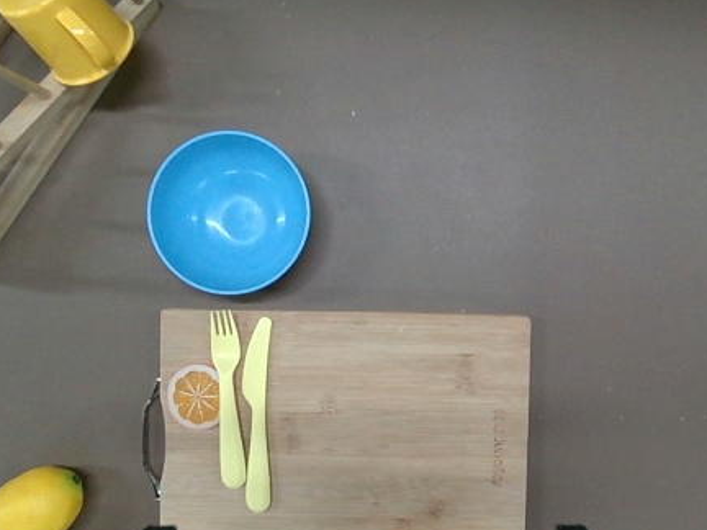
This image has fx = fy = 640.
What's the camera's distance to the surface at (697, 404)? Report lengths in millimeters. About 547 mm
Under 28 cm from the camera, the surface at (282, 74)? Nope
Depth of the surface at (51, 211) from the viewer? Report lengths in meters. About 0.604 m
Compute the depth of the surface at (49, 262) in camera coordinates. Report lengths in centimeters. About 60.3 cm
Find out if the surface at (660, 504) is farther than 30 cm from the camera Yep
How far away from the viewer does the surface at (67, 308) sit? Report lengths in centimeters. About 60.0 cm
